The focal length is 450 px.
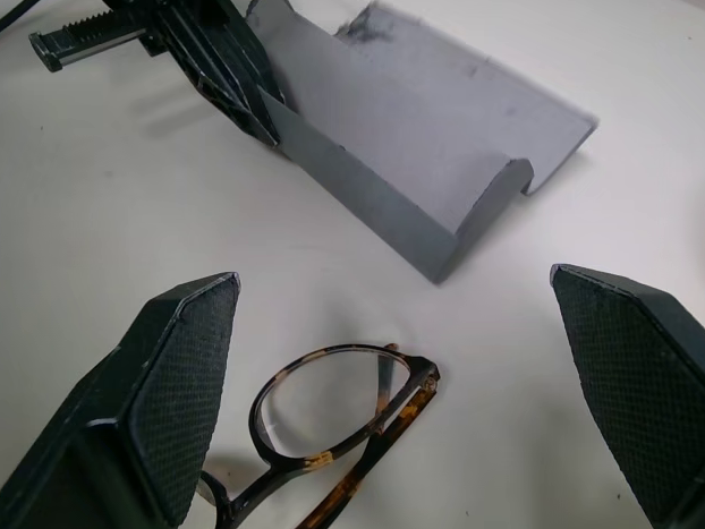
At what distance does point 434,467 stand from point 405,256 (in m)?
0.083

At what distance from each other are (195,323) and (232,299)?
21mm

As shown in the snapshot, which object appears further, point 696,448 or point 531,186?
point 531,186

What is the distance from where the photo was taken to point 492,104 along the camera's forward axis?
0.226m

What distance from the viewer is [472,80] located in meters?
0.232

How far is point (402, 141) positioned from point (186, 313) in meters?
0.140

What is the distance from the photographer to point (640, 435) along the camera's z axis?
0.071 meters

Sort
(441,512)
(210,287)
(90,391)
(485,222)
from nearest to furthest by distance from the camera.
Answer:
(90,391), (210,287), (441,512), (485,222)

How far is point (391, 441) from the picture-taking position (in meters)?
0.145

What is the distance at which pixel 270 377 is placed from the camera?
6.15 inches

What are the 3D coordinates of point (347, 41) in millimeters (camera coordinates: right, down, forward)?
(-3, -130, 258)

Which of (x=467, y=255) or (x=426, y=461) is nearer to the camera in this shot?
(x=426, y=461)

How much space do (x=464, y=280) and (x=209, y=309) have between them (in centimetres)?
12.4

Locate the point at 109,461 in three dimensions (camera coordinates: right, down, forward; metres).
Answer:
(-0.031, 0.025, 0.056)

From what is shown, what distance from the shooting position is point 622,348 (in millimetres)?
76

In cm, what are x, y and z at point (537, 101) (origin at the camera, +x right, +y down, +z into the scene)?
(9.3, -8.2, 22.2)

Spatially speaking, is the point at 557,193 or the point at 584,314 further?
the point at 557,193

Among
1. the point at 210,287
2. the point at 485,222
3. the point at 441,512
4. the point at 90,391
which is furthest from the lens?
the point at 485,222

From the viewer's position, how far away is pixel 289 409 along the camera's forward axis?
0.150m

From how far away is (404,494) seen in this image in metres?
0.135

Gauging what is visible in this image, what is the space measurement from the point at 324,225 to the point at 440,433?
0.099 metres

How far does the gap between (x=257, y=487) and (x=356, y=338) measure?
65 millimetres

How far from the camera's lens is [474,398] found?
0.501 feet
